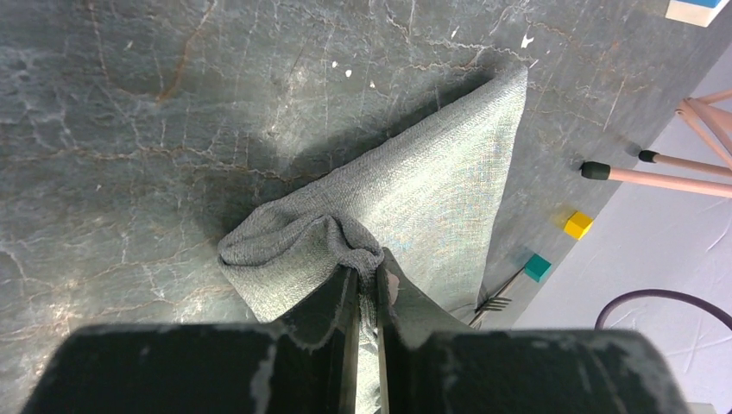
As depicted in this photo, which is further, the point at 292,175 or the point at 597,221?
the point at 597,221

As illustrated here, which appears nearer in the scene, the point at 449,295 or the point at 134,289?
the point at 134,289

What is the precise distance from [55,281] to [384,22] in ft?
0.43

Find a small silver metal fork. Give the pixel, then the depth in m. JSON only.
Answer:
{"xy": [493, 304], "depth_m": 0.497}

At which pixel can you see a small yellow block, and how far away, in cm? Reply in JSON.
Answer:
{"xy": [578, 224], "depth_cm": 52.4}

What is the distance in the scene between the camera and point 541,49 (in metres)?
0.21

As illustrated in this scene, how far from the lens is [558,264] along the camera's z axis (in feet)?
2.35

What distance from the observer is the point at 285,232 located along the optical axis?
14.0 cm

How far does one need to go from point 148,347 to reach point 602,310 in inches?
31.50

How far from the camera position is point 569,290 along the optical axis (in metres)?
0.73

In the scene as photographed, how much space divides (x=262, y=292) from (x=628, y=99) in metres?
0.42

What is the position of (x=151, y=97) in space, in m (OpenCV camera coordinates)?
(-0.057, -0.029, 0.096)

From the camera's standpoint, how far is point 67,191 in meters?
0.10

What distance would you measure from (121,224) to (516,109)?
0.18 meters

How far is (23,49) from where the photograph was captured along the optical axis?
0.08 metres

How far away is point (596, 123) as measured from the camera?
0.36 m

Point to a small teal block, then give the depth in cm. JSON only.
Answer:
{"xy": [537, 266], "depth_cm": 50.9}

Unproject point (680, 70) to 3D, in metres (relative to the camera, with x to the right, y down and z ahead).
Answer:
(0.393, -0.175, 0.469)

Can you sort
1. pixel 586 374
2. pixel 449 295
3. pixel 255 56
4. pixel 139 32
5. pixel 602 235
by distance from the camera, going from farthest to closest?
pixel 602 235
pixel 449 295
pixel 255 56
pixel 139 32
pixel 586 374

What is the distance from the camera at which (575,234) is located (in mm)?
531
